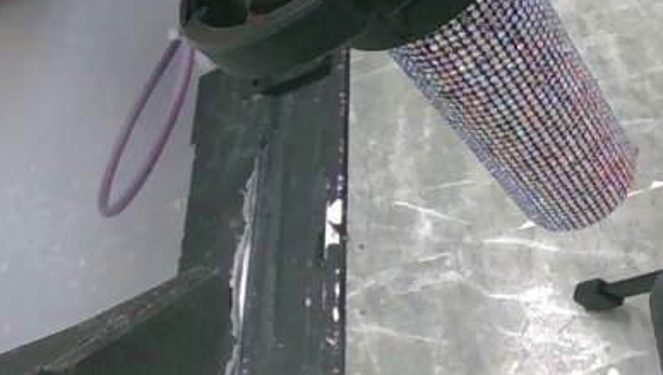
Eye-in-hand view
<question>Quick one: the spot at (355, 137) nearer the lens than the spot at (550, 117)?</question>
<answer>no</answer>
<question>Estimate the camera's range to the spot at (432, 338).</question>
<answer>0.356m</answer>
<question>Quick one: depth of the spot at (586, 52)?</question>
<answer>0.386m</answer>
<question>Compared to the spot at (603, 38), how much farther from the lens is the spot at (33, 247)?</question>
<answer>0.206m</answer>
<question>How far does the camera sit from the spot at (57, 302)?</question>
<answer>0.537m</answer>
